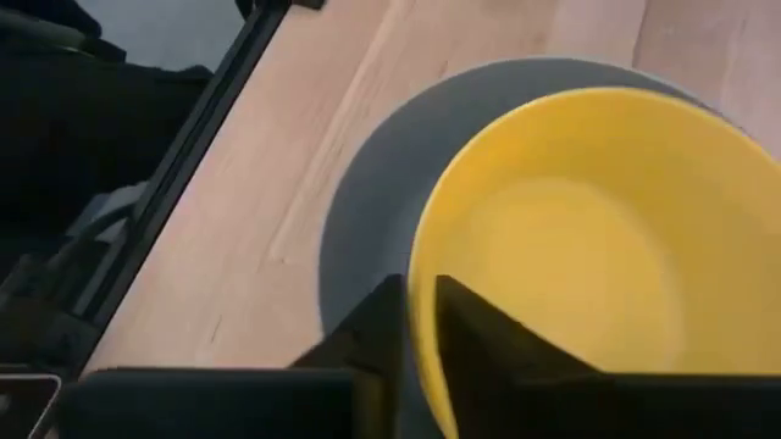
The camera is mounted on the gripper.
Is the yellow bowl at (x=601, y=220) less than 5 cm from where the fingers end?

no

